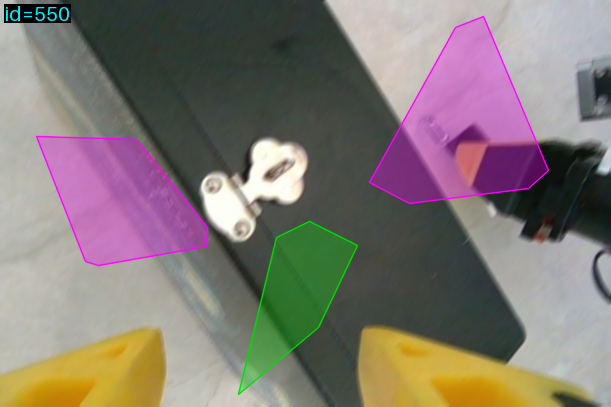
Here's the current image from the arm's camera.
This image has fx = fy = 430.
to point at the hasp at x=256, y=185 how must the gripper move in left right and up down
left 0.1 centimetres / up 1.3 centimetres
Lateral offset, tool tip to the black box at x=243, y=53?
left 0.6 centimetres
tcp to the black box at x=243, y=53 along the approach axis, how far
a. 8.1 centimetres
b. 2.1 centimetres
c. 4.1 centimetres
a. 8.1 centimetres
